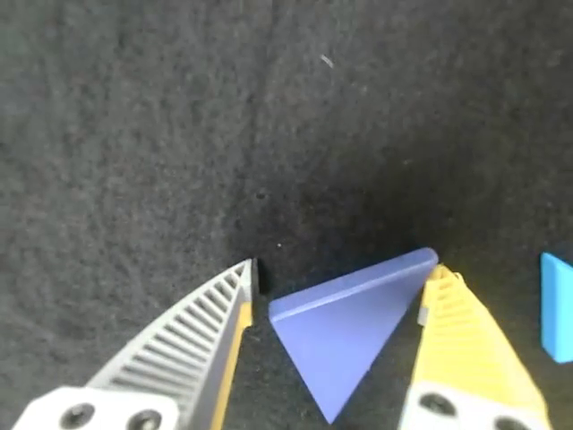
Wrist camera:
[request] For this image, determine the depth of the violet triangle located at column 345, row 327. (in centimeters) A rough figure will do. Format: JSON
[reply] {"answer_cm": 11}
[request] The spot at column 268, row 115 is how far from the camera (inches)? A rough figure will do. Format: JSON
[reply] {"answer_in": 3}
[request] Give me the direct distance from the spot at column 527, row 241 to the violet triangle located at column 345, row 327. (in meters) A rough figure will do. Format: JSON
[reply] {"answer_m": 0.05}
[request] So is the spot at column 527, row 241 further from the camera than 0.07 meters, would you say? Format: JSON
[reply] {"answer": true}
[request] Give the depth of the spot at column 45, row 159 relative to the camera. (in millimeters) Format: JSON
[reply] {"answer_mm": 93}
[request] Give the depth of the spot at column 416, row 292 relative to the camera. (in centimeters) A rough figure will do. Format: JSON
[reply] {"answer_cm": 10}
